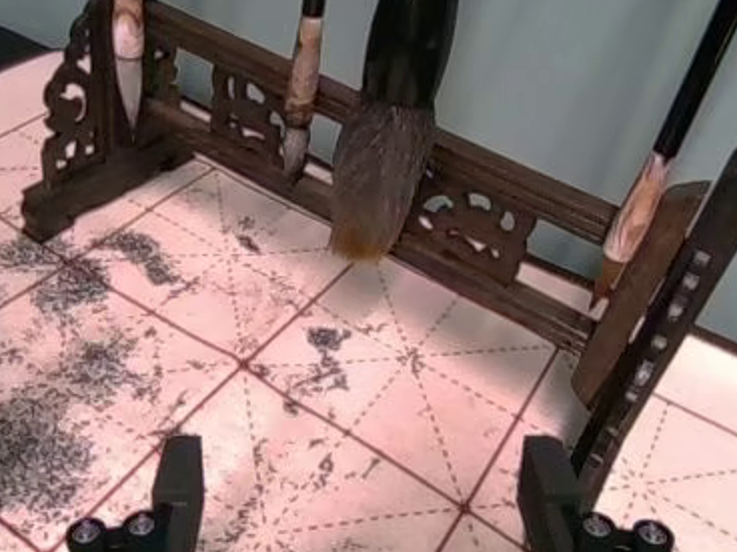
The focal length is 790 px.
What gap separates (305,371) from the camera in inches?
12.67

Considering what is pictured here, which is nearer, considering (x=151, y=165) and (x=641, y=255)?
(x=641, y=255)

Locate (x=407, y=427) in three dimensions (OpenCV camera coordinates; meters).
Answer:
(0.015, 0.058, 0.310)

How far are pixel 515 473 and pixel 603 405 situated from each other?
55mm

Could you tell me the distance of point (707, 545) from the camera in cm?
29.3

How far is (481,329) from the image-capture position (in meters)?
0.356

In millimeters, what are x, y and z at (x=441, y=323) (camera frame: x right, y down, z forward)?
(32, 20, 356)

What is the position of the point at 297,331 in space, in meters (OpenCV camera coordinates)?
(-0.030, 0.023, 0.337)

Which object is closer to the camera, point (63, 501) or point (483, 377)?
point (63, 501)

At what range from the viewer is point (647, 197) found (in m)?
0.229

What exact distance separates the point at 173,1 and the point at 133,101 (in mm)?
138

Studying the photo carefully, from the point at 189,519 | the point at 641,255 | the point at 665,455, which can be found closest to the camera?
the point at 189,519

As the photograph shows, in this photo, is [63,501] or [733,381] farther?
[733,381]

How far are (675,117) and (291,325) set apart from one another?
0.598ft

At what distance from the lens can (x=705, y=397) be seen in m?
0.346

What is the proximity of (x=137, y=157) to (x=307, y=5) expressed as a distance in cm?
15.8

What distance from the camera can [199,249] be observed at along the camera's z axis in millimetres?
366

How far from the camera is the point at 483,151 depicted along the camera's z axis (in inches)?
10.63

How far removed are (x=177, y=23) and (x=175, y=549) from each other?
22.8cm

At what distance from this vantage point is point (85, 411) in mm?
291

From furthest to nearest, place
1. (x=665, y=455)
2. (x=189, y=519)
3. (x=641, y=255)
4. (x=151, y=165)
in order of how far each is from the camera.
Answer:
(x=151, y=165) → (x=665, y=455) → (x=641, y=255) → (x=189, y=519)

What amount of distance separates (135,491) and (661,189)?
19.5cm

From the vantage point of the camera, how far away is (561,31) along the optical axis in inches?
13.68
